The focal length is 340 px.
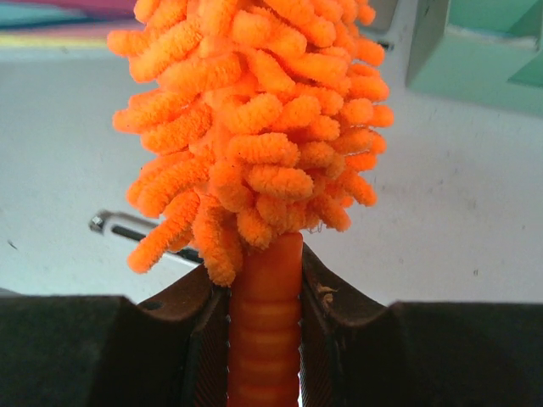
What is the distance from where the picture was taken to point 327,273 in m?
0.103

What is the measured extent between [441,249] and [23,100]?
1.629 feet

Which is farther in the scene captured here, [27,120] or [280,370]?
[27,120]

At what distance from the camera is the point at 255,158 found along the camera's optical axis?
88mm

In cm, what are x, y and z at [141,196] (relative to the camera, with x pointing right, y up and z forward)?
(-3.7, 0.3, 9.6)

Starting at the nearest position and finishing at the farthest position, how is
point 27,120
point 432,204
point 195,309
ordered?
point 195,309, point 432,204, point 27,120

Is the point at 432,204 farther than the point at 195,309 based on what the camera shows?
Yes

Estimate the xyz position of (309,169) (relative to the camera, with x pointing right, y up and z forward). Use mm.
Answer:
(12, 12, 102)

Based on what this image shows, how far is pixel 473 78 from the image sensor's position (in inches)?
13.17

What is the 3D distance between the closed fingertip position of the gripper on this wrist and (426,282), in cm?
26.0

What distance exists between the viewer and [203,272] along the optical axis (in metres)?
0.102

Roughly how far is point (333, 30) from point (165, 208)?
0.071 metres

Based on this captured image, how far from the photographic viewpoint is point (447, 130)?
1.220 feet

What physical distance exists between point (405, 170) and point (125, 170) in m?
0.308

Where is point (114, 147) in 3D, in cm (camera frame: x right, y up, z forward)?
(-17.4, 6.6, 37.4)

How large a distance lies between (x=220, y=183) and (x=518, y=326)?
0.235ft

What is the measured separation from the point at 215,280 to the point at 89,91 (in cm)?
38.5

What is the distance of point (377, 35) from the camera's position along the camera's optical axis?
0.391 m

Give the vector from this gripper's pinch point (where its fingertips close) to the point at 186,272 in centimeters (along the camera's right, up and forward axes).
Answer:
(-8.6, -5.1, 19.9)

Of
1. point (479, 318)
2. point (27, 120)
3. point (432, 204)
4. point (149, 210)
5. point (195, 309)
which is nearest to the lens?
point (479, 318)

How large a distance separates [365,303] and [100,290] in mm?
339

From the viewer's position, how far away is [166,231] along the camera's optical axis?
0.318ft

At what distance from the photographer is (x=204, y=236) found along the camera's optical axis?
9.4cm

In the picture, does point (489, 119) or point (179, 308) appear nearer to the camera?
point (179, 308)

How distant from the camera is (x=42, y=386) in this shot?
2.9cm

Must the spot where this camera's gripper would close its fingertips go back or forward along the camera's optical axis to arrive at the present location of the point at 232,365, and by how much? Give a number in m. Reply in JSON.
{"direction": "back", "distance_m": 0.045}

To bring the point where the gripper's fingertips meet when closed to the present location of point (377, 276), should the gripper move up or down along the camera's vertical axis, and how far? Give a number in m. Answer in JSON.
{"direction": "down", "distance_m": 0.054}
